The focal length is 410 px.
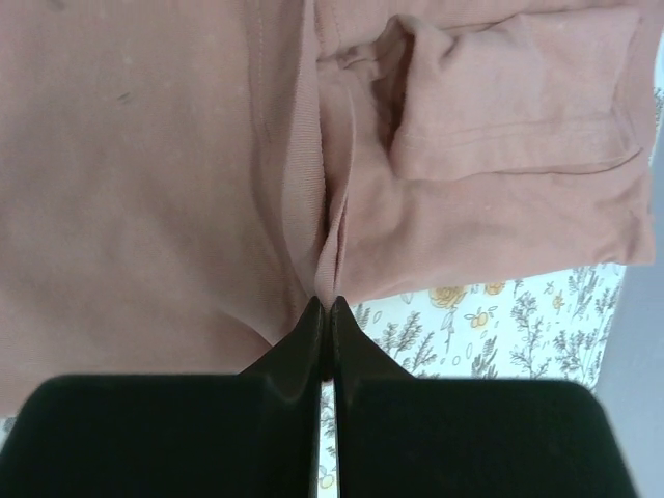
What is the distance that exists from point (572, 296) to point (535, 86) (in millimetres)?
166

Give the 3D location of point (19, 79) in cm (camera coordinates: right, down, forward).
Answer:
(-10.0, -5.6, 12.9)

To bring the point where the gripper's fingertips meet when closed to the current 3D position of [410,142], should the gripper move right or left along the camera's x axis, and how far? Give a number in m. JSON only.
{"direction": "right", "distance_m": 0.035}

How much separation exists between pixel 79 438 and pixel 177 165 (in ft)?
0.447

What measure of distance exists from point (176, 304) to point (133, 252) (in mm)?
27

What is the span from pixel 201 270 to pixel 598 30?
0.243m

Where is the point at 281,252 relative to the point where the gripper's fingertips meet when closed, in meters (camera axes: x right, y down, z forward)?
(-0.019, -0.020, 0.017)

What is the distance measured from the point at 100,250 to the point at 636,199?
0.320 m

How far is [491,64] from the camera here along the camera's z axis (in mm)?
173

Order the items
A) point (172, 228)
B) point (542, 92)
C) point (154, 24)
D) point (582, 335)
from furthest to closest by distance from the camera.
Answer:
point (582, 335)
point (542, 92)
point (172, 228)
point (154, 24)

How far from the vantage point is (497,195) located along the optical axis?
231mm

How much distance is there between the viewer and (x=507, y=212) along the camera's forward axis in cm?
23.6

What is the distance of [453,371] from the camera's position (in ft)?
0.881

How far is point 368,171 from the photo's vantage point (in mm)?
190

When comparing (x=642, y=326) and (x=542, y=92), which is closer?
(x=542, y=92)

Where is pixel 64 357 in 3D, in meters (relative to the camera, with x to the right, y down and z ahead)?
(-0.104, 0.040, 0.157)

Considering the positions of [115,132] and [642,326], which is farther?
[642,326]

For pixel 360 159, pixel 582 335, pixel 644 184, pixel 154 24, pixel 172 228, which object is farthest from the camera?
pixel 582 335

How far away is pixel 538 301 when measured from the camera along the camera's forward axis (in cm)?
28.8

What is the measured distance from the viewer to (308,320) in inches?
4.61

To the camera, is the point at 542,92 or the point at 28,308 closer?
the point at 28,308

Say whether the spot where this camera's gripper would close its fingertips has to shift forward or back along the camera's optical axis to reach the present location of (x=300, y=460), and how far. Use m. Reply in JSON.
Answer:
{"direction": "back", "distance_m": 0.090}

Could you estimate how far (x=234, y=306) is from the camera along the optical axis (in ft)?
0.564

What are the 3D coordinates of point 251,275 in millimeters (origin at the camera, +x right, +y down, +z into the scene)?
(-33, 9, 169)

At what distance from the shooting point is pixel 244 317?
17.4 centimetres

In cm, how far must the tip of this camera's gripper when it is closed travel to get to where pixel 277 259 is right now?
3.3

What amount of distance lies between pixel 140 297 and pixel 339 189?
0.090m
